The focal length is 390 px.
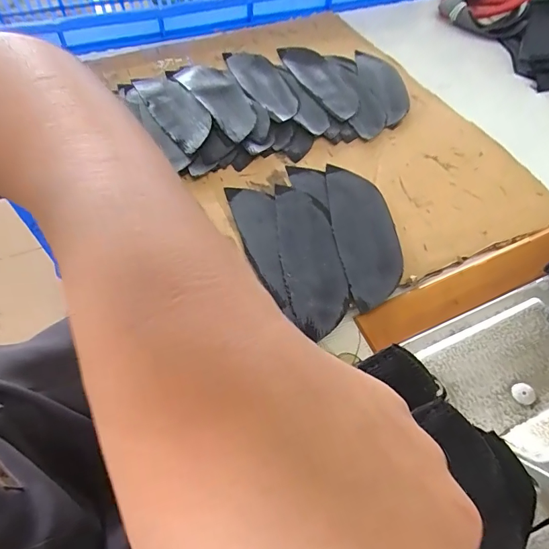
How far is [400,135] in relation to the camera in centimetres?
37.8

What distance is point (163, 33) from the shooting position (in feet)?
1.601

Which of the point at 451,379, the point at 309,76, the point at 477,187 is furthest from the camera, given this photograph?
the point at 309,76

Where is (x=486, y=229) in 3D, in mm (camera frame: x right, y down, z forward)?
(168, -36, 312)

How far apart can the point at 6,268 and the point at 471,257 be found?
4.393ft

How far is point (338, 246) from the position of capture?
29.5 centimetres

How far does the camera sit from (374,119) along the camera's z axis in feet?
1.267

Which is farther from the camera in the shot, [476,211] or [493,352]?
[476,211]

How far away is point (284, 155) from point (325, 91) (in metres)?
0.105

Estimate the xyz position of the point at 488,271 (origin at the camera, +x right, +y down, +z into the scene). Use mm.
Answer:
(152, -2, 278)

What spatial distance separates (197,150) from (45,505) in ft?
1.048

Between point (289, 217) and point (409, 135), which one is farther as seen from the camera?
point (409, 135)

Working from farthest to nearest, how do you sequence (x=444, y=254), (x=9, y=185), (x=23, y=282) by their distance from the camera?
(x=23, y=282) > (x=444, y=254) > (x=9, y=185)

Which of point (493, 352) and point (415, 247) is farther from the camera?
point (415, 247)

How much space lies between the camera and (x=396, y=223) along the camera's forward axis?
1.024ft

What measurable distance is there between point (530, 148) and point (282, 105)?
24.8cm

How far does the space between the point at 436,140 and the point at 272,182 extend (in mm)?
164

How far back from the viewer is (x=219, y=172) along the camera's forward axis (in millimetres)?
343

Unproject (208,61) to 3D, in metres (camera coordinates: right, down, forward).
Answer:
(-0.073, -0.235, 0.442)

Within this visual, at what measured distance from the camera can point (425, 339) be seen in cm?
25.2

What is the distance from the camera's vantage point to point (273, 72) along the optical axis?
0.423 m

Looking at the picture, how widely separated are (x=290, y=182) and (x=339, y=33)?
10.52 inches

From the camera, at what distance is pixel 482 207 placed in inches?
12.77
